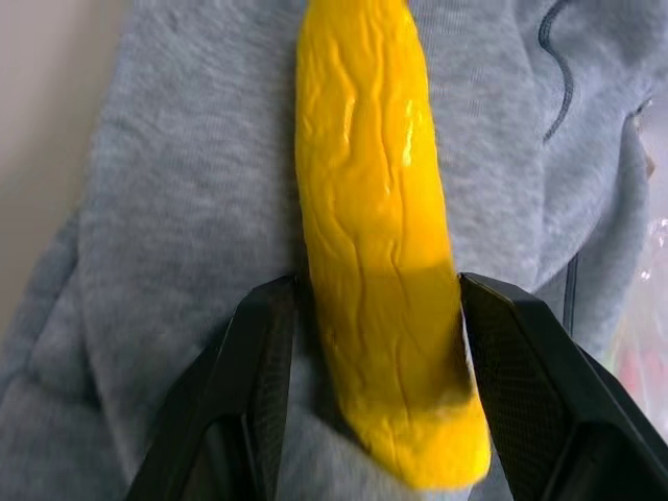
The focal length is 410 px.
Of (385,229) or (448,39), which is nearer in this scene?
(385,229)

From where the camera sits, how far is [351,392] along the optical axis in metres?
0.090

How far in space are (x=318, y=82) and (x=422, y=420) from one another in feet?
0.248

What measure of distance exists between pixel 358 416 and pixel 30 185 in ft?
0.279

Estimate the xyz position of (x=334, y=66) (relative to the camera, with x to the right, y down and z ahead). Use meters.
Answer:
(0.001, -0.039, 0.086)

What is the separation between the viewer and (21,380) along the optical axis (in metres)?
0.076

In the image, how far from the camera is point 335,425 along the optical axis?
9.2cm

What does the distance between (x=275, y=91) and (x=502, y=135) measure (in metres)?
0.070

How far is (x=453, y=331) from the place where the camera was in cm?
8.7

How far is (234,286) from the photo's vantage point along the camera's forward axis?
0.091 metres

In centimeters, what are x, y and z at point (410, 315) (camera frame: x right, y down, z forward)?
(1.7, 1.4, 8.6)

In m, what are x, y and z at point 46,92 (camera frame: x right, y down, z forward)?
(-0.061, -0.034, 0.087)

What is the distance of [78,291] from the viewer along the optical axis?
81mm

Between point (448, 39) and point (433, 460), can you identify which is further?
point (448, 39)

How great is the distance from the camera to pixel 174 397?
0.206ft

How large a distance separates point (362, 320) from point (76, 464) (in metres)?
0.061

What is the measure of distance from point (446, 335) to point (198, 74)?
0.080m

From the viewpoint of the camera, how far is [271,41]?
9.9 centimetres

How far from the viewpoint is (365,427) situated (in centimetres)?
9.1

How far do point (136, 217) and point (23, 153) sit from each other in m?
0.026

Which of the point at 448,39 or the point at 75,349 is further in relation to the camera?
the point at 448,39
